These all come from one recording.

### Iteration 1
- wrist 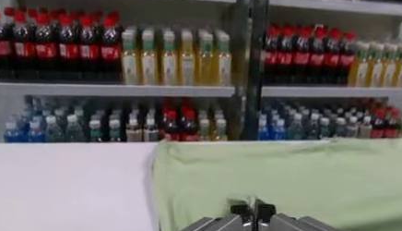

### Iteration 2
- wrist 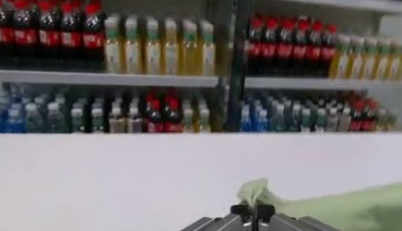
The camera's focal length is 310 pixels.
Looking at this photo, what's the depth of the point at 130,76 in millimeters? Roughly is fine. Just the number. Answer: 1214
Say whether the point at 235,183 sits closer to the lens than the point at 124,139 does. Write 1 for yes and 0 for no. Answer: 1
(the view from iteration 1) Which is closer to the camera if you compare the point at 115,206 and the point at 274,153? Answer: point at 115,206
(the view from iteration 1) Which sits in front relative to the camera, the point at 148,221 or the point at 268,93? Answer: point at 148,221
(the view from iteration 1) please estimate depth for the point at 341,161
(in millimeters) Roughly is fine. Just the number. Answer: 424
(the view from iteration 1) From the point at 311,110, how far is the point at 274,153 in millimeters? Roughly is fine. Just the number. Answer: 1124
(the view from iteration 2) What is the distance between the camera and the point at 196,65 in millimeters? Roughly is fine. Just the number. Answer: 1287
